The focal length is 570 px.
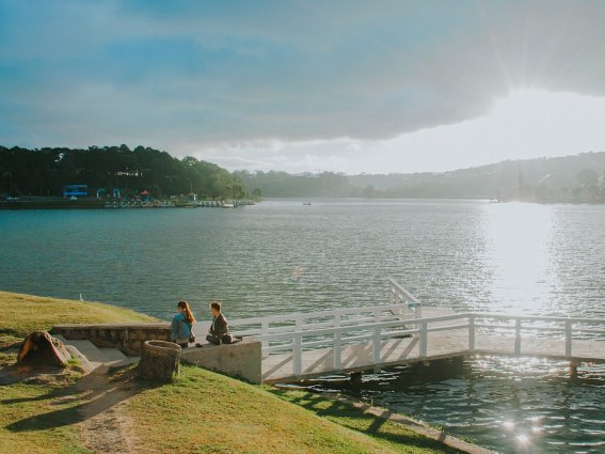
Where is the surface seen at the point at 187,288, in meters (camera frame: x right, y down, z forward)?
(-8.84, 4.80, 45.29)

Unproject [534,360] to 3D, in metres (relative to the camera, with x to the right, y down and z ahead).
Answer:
(9.55, 5.51, 22.97)

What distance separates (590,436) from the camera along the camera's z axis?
15.9 metres

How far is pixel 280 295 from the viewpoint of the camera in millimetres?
42131

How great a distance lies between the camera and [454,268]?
5880cm

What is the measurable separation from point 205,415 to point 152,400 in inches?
53.5

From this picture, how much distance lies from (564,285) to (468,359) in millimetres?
28458

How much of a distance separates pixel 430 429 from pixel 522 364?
389 inches

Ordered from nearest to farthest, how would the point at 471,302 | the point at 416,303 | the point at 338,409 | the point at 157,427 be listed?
the point at 157,427, the point at 338,409, the point at 416,303, the point at 471,302

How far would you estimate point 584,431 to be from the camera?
16.2 metres

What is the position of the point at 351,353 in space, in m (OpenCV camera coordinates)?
(1.85, 4.72, 21.39)

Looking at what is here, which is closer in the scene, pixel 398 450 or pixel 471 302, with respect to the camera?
pixel 398 450

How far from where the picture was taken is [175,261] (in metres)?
63.9

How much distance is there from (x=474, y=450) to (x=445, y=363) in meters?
8.68

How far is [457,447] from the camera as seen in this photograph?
43.9ft

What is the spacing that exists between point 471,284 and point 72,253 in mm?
48690

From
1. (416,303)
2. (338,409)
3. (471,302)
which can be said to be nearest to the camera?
(338,409)

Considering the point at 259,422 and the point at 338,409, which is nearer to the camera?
the point at 259,422

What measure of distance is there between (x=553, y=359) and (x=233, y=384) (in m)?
12.4

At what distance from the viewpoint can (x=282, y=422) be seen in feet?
41.3

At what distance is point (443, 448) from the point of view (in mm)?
13219

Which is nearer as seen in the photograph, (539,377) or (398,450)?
(398,450)

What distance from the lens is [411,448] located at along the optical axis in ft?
42.8
